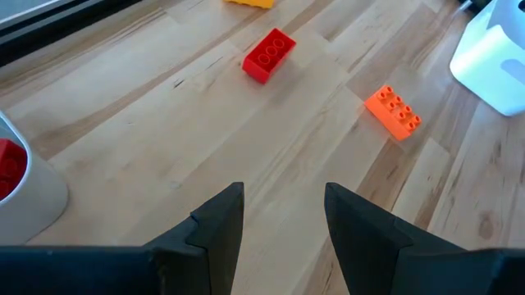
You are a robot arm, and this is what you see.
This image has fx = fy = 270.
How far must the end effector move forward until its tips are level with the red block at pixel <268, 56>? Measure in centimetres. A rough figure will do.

21

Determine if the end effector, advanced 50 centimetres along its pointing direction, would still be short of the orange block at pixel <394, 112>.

no

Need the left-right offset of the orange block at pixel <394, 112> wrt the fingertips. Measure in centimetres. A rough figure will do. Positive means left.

-14

